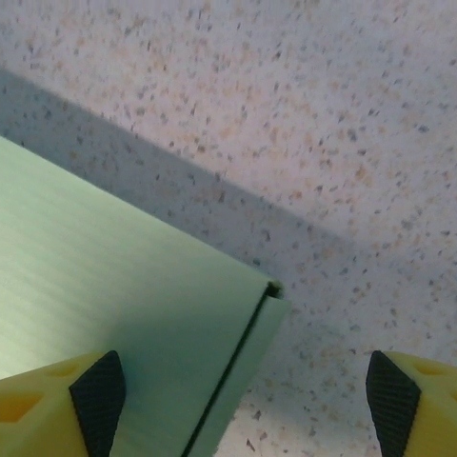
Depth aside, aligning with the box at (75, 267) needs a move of 0.05 m left and 0.02 m up.
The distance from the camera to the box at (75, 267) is 0.10 m.
